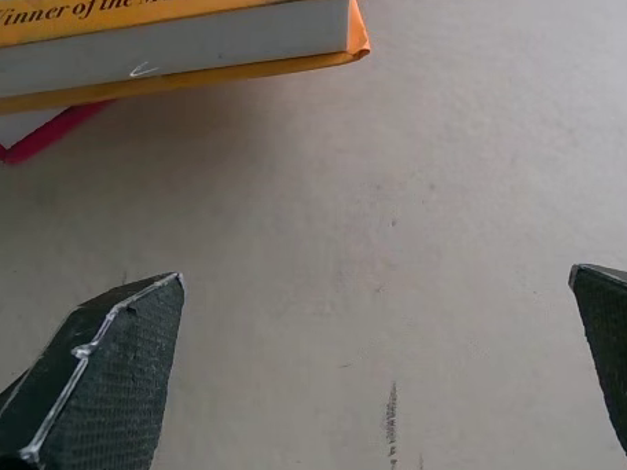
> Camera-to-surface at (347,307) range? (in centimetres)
approx. 17.2 cm
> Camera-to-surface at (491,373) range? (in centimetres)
approx. 16.1 cm
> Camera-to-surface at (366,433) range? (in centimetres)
approx. 15.4 cm
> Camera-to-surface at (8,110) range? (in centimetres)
approx. 16.3 cm
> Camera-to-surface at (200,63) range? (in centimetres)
approx. 15.9 cm
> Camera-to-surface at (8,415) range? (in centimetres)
approx. 6.1 cm
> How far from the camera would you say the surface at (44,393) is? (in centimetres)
approx. 6.4 cm
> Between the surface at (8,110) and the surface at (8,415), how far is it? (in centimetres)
approx. 13.0 cm
